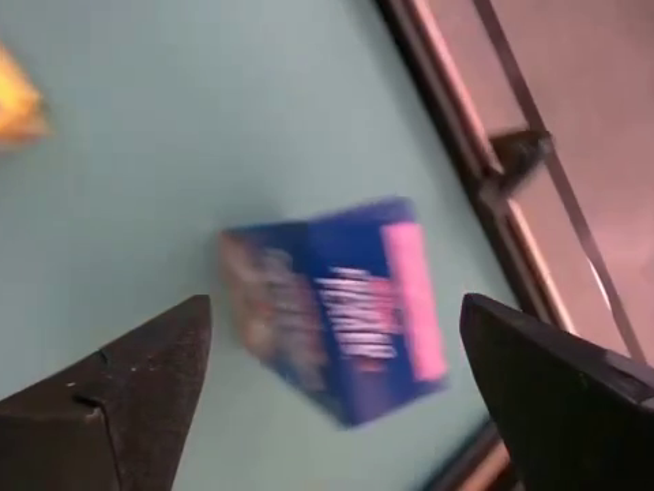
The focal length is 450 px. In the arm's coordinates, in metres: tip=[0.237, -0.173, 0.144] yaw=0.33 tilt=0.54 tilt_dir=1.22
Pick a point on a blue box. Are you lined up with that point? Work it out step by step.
Blue box: pixel (342, 308)
Spot straight below the gripper: (244, 297)
Error right in the picture ≈ 0.012 m
Error up in the picture ≈ 0.001 m
Picture right, in the arm's axes = (cos(yaw), sin(yaw)) = (cos(0.33), sin(0.33)) = (0.946, 0.324)
Picture up, in the arm's axes = (-sin(yaw), cos(yaw)) = (-0.324, 0.946)
Move = error right × picture right + error up × picture up = 0.012 × (0.946, 0.324) + 0.001 × (-0.324, 0.946) = (0.011, 0.005) m
New position = tip + move = (0.237, -0.173) + (0.011, 0.005) = (0.248, -0.168) m
Distance to move = √(0.011² + 0.005²) = 0.012 m
Lined up (within 0.02 m)? 0.012 < 0.02, so yes
